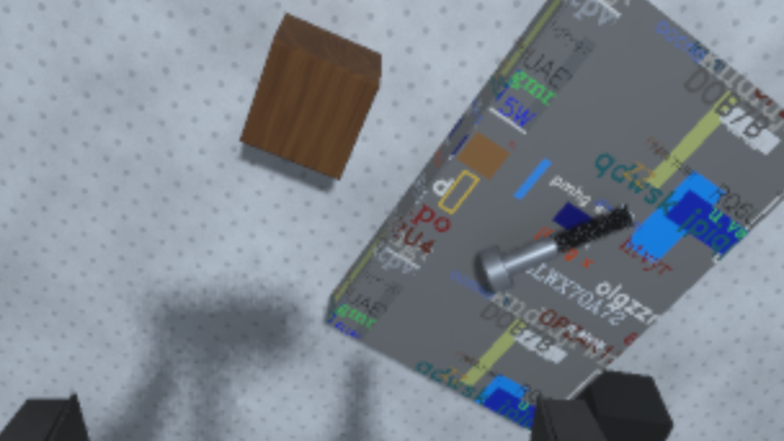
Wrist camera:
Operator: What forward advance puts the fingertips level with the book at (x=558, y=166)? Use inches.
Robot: 9.2 in
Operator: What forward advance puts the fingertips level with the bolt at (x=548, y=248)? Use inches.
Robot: 8.6 in
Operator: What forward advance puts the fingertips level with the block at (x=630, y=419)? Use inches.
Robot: 8.5 in
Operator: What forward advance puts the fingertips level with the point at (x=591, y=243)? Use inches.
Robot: 9.2 in
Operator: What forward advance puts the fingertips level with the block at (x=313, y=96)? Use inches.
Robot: 8.5 in
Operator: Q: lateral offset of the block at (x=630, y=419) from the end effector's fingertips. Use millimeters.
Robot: 156 mm to the right
